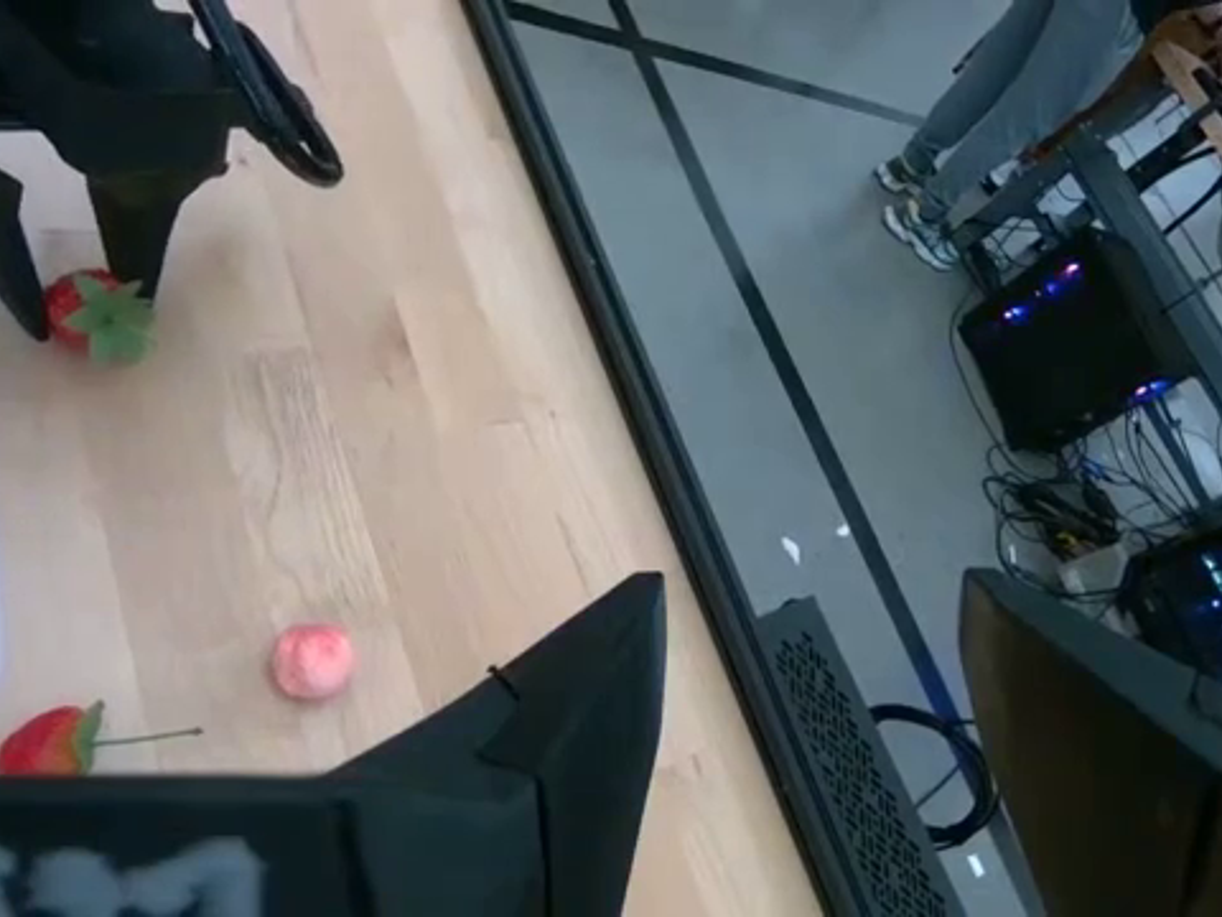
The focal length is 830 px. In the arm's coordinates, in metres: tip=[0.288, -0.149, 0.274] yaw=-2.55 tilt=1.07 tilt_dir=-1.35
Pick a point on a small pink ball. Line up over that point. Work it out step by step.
Small pink ball: pixel (311, 661)
Where the gripper would land: (335, 868)
Error right in the picture ≈ -0.031 m
Error up in the picture ≈ 0.067 m
Picture right, in the arm's axes = (cos(yaw), sin(yaw)) = (cos(-2.55), sin(-2.55)) = (-0.830, -0.558)
Picture up, in the arm's axes = (-sin(yaw), cos(yaw)) = (0.558, -0.830)
Move = error right × picture right + error up × picture up = -0.031 × (-0.830, -0.558) + 0.067 × (0.558, -0.830) = (0.063, -0.038) m
New position = tip + move = (0.288, -0.149) + (0.063, -0.038) = (0.351, -0.187) m
Length of the move = √(0.063² + (-0.038)²) = 0.074 m
Lined up before the move (within 0.02 m)? 0.074 ≥ 0.02, so no
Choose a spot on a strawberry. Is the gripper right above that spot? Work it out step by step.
Strawberry: pixel (98, 306)
Where the gripper would land: (335, 868)
Error right in the picture ≈ -0.145 m
Error up in the picture ≈ 0.186 m
Picture right, in the arm's axes = (cos(yaw), sin(yaw)) = (cos(-2.55), sin(-2.55)) = (-0.830, -0.558)
Picture up, in the arm's axes = (-sin(yaw), cos(yaw)) = (0.558, -0.830)
Move = error right × picture right + error up × picture up = -0.145 × (-0.830, -0.558) + 0.186 × (0.558, -0.830) = (0.224, -0.073) m
New position = tip + move = (0.288, -0.149) + (0.224, -0.073) = (0.512, -0.222) m
Length of the move = √(0.224² + (-0.073)²) = 0.236 m
Lined up (within 0.02 m)? 0.236 ≥ 0.02, so no
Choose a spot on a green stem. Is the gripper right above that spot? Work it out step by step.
Green stem: pixel (194, 729)
Where the gripper would land: (335, 868)
Error right in the picture ≈ -0.061 m
Error up in the picture ≈ 0.041 m
Picture right, in the arm's axes = (cos(yaw), sin(yaw)) = (cos(-2.55), sin(-2.55)) = (-0.830, -0.558)
Picture up, in the arm's axes = (-sin(yaw), cos(yaw)) = (0.558, -0.830)
Move = error right × picture right + error up × picture up = -0.061 × (-0.830, -0.558) + 0.041 × (0.558, -0.830) = (0.074, 0.000) m
New position = tip + move = (0.288, -0.149) + (0.074, 0.000) = (0.362, -0.149) m
Length of the move = √(0.074² + 0.000²) = 0.074 m
Lined up (within 0.02 m)? 0.074 ≥ 0.02, so no
